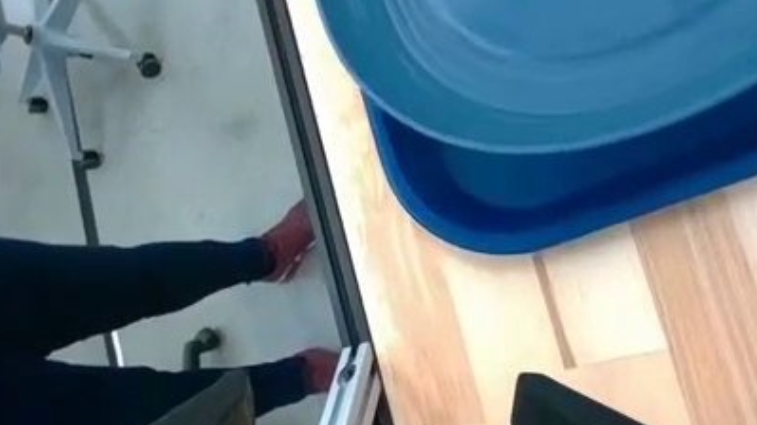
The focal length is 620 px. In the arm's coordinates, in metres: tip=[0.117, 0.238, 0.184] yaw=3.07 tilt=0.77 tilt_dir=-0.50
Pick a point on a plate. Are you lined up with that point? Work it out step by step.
Plate: pixel (526, 52)
Going straight down, the gripper lands at: (670, 322)
Gap right in the picture ~ -0.063 m
Gap up in the picture ~ 0.121 m
Picture right, in the arm's axes = (cos(yaw), sin(yaw)) = (cos(3.07), sin(3.07)) = (-0.997, 0.072)
Picture up, in the arm's axes = (-sin(yaw), cos(yaw)) = (-0.072, -0.997)
Move = gap right * picture right + gap up * picture up = -0.063 * (-0.997, 0.072) + 0.121 * (-0.072, -0.997) = (0.054, -0.125) m
Target = tip + move = (0.117, 0.238) + (0.054, -0.125) = (0.171, 0.113) m
Distance to move = sqrt(0.054**2 + (-0.125)**2) = 0.136 m
Lined up (within 0.02 m)? 0.136 >= 0.02, so no
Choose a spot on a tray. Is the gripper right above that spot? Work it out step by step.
Tray: pixel (498, 203)
Going straight down, the gripper lands at: (670, 322)
Gap right in the picture ~ -0.075 m
Gap up in the picture ~ 0.052 m
Picture right, in the arm's axes = (cos(yaw), sin(yaw)) = (cos(3.07), sin(3.07)) = (-0.997, 0.072)
Picture up, in the arm's axes = (-sin(yaw), cos(yaw)) = (-0.072, -0.997)
Move = gap right * picture right + gap up * picture up = -0.075 * (-0.997, 0.072) + 0.052 * (-0.072, -0.997) = (0.071, -0.057) m
Target = tip + move = (0.117, 0.238) + (0.071, -0.057) = (0.188, 0.181) m
Distance to move = sqrt(0.071**2 + (-0.057)**2) = 0.091 m
Lined up (within 0.02 m)? 0.091 >= 0.02, so no
